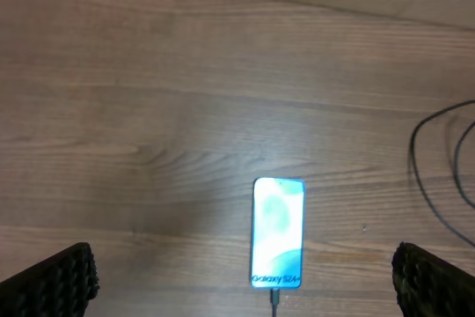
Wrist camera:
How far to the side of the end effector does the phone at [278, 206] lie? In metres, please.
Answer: 0.060 metres to the right
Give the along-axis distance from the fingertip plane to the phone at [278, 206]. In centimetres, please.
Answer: 27.8 centimetres
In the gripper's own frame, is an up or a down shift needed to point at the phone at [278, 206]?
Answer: down
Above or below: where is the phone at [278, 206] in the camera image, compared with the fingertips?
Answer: above
